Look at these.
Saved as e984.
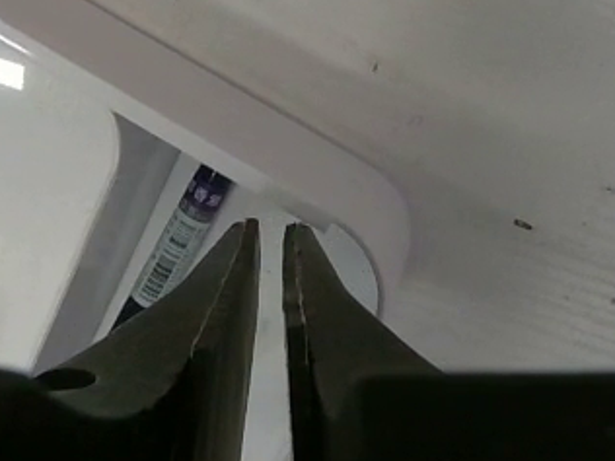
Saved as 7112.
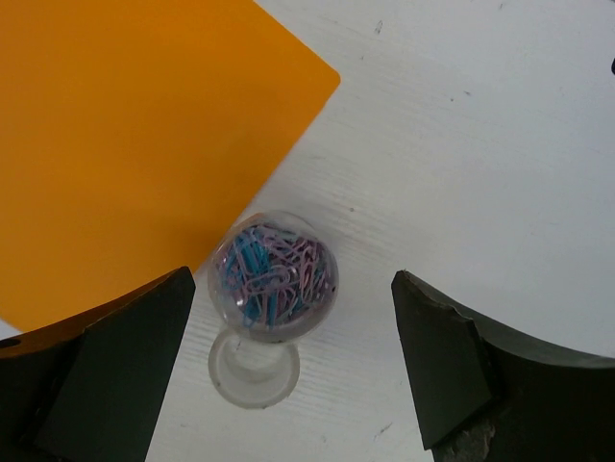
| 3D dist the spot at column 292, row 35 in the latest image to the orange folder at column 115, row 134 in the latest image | 4 inches |
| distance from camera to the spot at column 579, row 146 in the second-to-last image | 7 inches |
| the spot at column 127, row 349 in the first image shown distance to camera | 3 inches |
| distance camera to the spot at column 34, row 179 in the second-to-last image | 8 inches |
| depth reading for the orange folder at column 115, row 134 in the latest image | 8 inches |
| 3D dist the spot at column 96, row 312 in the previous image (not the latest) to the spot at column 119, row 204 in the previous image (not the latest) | 2 inches |
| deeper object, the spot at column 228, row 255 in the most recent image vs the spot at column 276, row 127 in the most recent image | the spot at column 276, row 127 in the most recent image |
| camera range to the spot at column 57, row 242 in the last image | 8 inches |
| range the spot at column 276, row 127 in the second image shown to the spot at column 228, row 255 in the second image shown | 3 inches |
